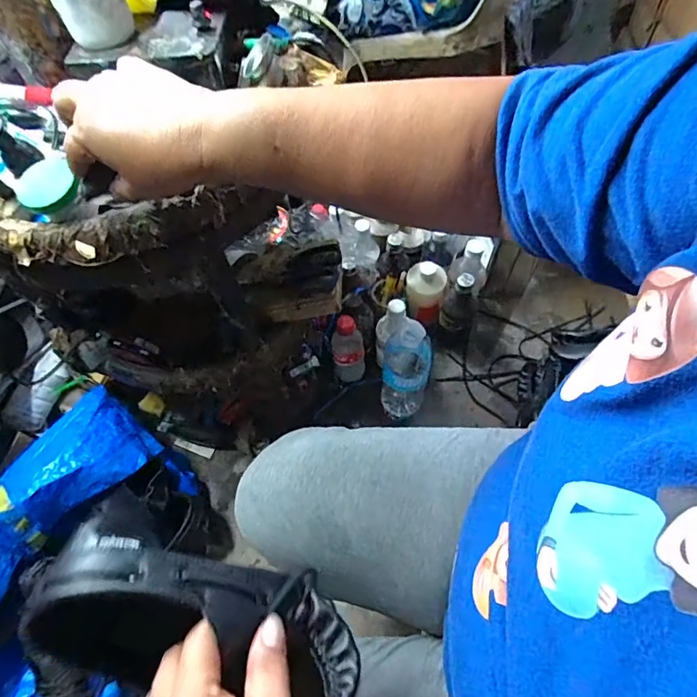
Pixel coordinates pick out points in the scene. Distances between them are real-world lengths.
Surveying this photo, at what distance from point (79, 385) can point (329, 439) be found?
64.1 centimetres

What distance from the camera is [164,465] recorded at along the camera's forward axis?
0.76m

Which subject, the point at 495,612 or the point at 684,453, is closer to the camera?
the point at 684,453

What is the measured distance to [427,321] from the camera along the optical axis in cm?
94.9

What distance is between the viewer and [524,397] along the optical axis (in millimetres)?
842

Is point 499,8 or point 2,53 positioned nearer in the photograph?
point 2,53

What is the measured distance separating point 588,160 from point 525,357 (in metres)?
0.76

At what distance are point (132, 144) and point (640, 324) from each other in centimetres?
30.0

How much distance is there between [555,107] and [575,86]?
0.01 m

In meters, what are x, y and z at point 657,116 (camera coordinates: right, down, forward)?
(0.126, -0.095, 0.195)

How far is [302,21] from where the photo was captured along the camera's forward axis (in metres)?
0.77

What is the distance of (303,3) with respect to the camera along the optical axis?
0.78 m

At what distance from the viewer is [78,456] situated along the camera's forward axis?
0.68 metres

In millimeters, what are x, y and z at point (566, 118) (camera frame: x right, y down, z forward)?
(108, -114, 237)

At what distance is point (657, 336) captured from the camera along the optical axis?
7.29 inches

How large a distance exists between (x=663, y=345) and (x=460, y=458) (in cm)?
25.3

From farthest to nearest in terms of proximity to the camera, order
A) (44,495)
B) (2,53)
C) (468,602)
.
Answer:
1. (44,495)
2. (2,53)
3. (468,602)

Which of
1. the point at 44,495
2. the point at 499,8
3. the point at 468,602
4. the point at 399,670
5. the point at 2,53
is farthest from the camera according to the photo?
the point at 499,8

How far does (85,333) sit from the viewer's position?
2.217 feet

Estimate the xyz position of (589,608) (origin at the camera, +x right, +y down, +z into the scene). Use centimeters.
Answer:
(9.5, 10.3, 18.9)

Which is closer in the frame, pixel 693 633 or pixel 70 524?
pixel 693 633

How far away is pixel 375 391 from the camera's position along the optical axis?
90.7cm

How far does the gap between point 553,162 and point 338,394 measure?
690 mm
